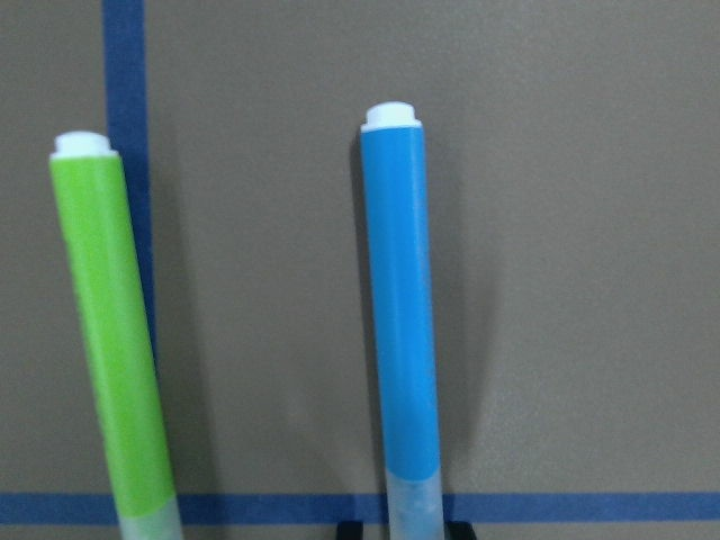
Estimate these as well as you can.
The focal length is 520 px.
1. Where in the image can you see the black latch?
Black latch not visible
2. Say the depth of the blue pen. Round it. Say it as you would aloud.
Thirteen centimetres
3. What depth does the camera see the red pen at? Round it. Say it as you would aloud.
No red pen in view
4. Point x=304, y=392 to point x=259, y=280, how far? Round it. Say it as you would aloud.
Three centimetres
